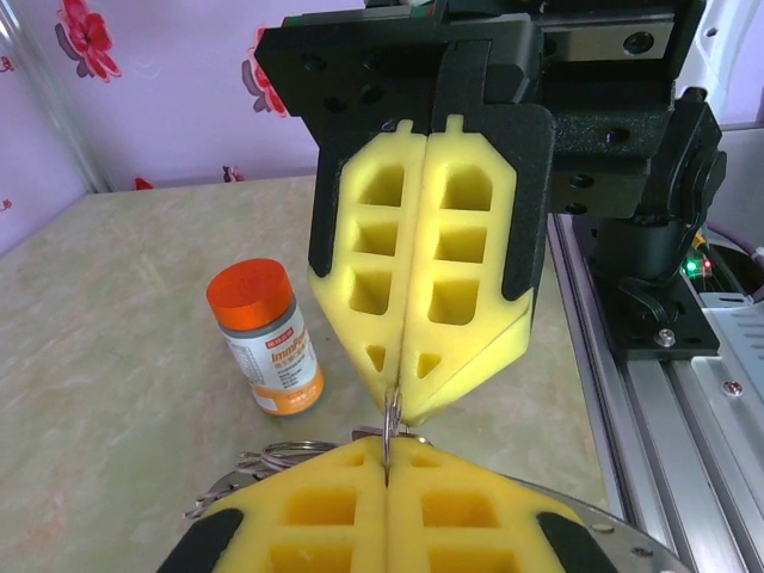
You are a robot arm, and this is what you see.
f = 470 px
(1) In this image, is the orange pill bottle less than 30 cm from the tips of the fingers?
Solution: Yes
